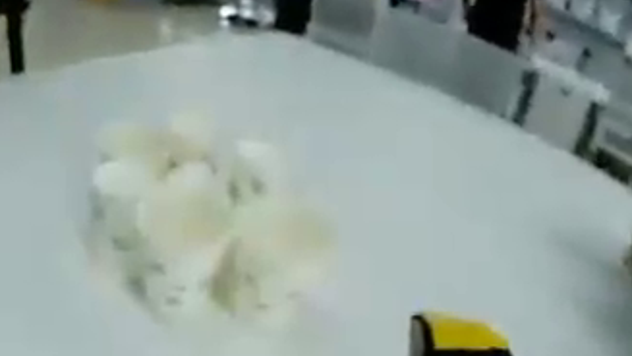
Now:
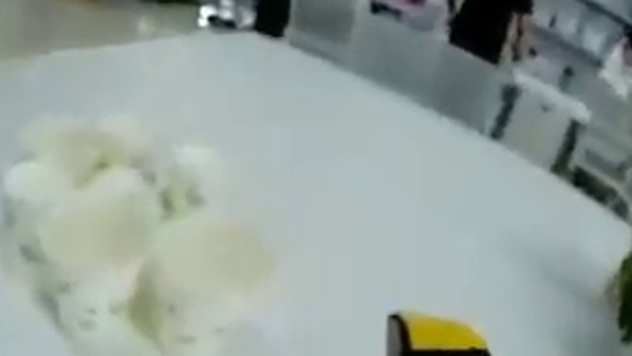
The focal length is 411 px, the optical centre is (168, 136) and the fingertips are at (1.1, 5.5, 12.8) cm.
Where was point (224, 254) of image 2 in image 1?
[293, 231]
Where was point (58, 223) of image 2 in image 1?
[147, 213]
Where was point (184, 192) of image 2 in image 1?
[249, 181]
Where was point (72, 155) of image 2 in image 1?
[150, 153]
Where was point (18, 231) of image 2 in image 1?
[109, 223]
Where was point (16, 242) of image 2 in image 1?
[107, 234]
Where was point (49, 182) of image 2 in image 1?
[132, 178]
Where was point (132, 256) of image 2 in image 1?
[216, 237]
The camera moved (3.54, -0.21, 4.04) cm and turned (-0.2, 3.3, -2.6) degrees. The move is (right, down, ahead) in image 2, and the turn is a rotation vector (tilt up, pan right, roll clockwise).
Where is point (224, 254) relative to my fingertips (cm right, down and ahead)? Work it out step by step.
In image 1: (293, 231)
Lens distortion: too large to triangulate
Depth by eye ~ 23.7 cm
Right of the camera ~ 3.3 cm
Down from the camera ~ 7.0 cm
From the fingertips = (right, down, depth) - fingertips = (3.3, 7.0, 23.7) - (1.1, 5.5, 12.8) = (2.2, 1.5, 10.9) cm
Is that point where the fingertips would close? no
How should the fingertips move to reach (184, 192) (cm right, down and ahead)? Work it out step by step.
In image 1: (249, 181)
Lens distortion: small
With the camera's turn undone = (249, 181) rotated by (0.2, -3.3, 2.6) degrees = (223, 182)
Shift in x = 223 - 184 = 39 px
Pixels from centre = 223 - 168 = 55 px
Depth = (focal length * move right - pixels from centre * move ahead) / shift = (411 * 3.54 - 55 * 4.04) / 39 = (1454.94 - 222.2) / 39 = 1232.74 / 39 = 31.6 cm
Right of the camera = (x - centre x) * depth / focal length = (184 - 168) * 31.6 / 411 = 1.2 cm
Down from the camera = (y - centre y) * depth / focal length = (192 - 136) * 31.6 / 411 = 4.3 cm
From the fingertips = (right, down, depth) - fingertips = (1.2, 4.3, 31.6) - (1.1, 5.5, 12.8) = (0.1, -1.2, 18.8) cm
Is that point where the fingertips would close? no
